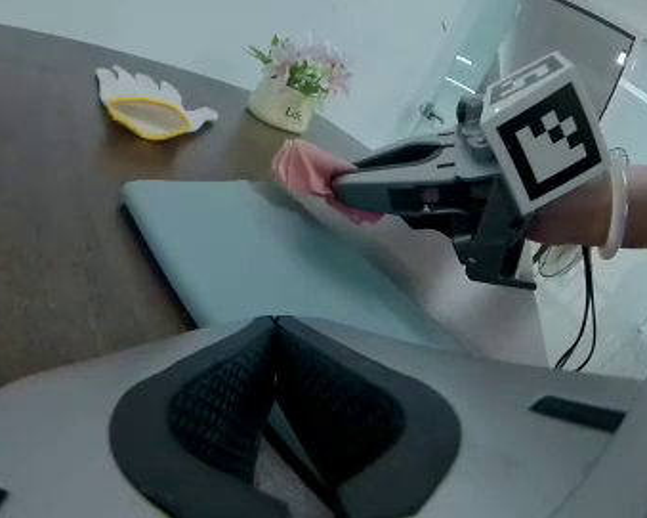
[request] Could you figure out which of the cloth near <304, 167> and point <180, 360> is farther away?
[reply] The cloth near <304, 167>
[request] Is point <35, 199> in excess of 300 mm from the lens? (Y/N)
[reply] N
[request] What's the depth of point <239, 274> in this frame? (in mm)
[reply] ~162 mm
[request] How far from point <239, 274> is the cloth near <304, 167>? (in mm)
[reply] ~110 mm
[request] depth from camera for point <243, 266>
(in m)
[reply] ~0.167 m
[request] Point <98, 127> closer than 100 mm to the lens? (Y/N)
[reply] N
